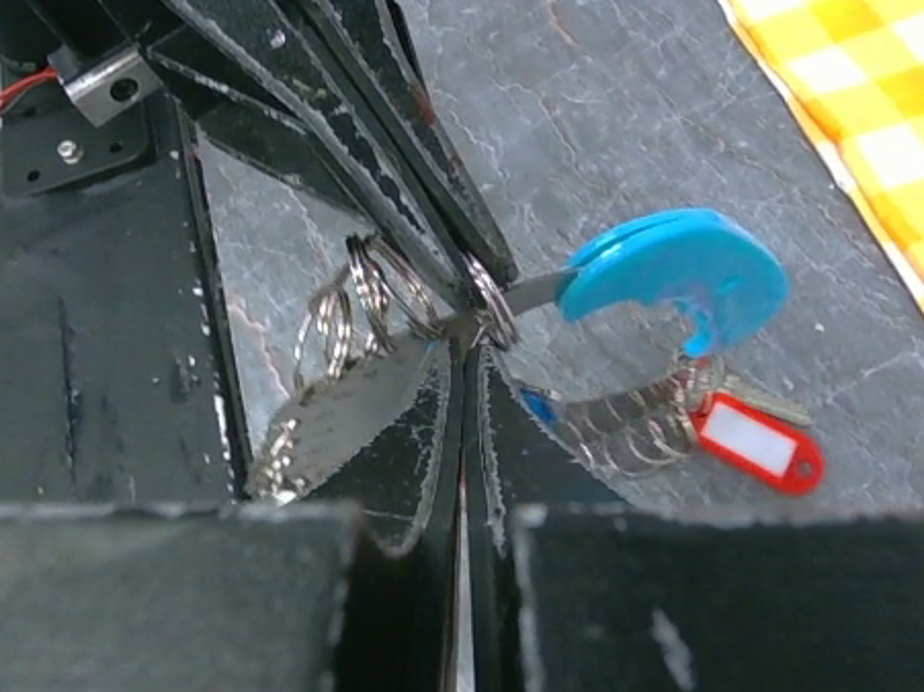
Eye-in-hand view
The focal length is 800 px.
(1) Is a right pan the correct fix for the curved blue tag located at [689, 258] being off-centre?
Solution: yes
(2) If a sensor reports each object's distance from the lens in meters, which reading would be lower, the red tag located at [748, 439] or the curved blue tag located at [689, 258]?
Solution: the curved blue tag
